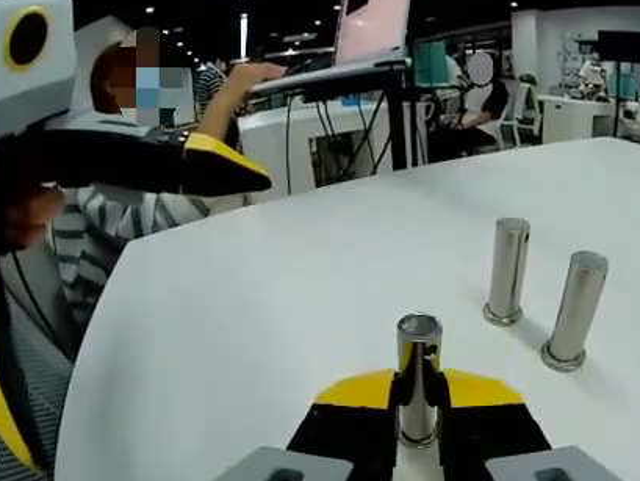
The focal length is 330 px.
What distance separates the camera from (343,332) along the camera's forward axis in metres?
0.200

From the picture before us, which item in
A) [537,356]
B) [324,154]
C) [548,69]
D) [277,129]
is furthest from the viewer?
[548,69]

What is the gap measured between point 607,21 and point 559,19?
0.934 metres

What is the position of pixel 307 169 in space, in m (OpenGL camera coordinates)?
(-0.081, 0.412, -1.933)

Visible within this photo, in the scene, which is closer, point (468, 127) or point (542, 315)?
point (542, 315)

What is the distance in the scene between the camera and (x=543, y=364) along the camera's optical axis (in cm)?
13.8

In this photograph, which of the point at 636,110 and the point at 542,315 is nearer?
the point at 542,315

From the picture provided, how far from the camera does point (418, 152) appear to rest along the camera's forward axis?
199.5 centimetres

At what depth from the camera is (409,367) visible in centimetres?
9.9

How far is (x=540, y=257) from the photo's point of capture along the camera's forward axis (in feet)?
0.741

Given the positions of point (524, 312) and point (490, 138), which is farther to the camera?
point (490, 138)

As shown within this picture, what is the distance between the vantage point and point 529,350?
0.149m

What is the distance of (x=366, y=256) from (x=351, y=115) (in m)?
1.766

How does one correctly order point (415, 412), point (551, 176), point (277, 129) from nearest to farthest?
point (415, 412) < point (551, 176) < point (277, 129)

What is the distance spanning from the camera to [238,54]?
4.615m

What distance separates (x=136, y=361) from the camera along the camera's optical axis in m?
0.197

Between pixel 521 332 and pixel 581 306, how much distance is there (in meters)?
0.054

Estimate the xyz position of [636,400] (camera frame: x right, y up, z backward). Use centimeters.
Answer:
(14.6, -8.5, -9.1)

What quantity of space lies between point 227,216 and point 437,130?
199.1 centimetres

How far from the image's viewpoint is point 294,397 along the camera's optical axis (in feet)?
0.524

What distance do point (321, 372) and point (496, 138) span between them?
7.543ft

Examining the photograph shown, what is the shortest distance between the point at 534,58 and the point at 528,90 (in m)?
2.737

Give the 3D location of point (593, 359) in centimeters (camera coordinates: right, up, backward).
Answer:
(14.3, -6.9, -12.5)
